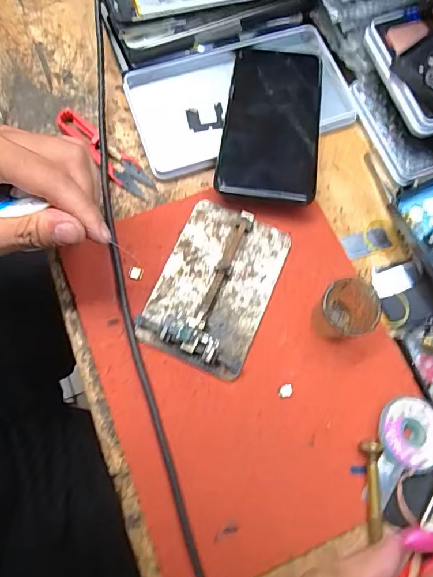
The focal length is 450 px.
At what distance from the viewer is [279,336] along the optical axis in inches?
12.98

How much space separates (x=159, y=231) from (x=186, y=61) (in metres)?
0.158

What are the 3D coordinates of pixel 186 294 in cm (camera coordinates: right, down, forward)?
(-2.3, 0.4, 33.1)

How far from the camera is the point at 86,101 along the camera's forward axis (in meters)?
0.367

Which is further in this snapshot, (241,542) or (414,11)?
(414,11)

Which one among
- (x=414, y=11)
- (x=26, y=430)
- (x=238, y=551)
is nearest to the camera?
(x=238, y=551)

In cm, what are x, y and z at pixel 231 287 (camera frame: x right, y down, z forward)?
(1.1, -0.1, 33.6)

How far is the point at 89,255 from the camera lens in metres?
0.333

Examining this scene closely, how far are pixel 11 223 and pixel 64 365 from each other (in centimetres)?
25.4

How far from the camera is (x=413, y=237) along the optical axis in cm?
31.8

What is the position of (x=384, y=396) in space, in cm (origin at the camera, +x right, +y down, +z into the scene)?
(11.7, 7.4, 32.6)

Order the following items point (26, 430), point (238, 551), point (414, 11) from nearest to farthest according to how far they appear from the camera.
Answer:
point (238, 551) < point (414, 11) < point (26, 430)

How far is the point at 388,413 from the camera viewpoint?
313 mm

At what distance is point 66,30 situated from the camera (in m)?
0.380

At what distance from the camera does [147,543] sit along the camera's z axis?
0.992 ft

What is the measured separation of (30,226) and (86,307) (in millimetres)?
97

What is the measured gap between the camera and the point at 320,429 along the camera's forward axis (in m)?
0.321

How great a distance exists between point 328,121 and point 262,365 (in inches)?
8.18

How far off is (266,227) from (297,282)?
4.9 cm

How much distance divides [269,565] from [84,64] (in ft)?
1.339

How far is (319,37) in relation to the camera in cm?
38.2

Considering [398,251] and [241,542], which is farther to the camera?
[398,251]
